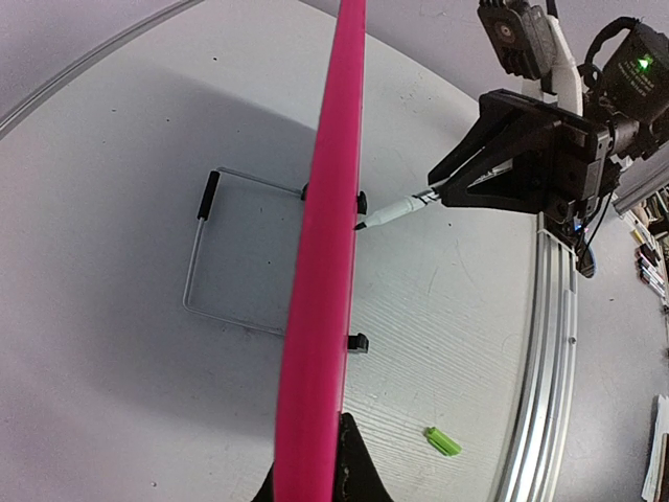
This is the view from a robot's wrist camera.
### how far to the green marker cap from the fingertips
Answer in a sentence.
It measures 27.5 cm.

